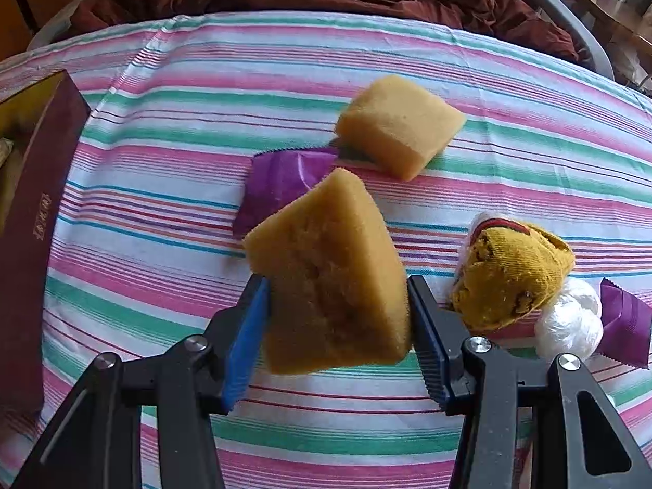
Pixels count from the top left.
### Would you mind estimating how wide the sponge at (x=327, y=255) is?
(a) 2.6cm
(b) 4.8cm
(b) 4.8cm

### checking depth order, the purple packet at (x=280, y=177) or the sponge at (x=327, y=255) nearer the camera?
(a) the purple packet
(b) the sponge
(b) the sponge

